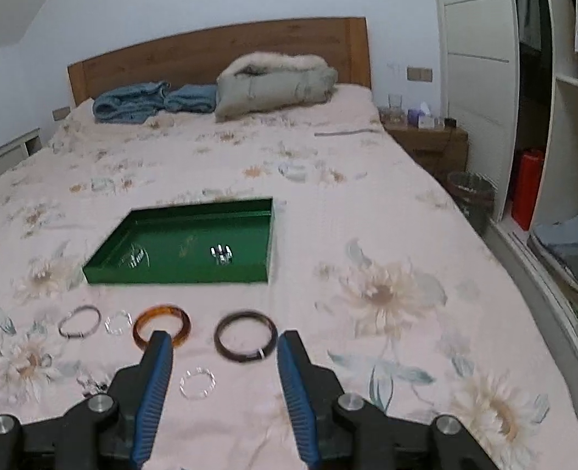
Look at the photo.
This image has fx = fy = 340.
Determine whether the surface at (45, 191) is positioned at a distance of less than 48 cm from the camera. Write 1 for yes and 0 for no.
0
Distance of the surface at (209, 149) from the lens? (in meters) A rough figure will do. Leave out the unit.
1.09
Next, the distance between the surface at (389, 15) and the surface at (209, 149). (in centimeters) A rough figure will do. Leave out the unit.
139
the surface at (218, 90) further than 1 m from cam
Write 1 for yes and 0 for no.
1
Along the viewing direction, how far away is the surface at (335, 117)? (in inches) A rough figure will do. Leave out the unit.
52
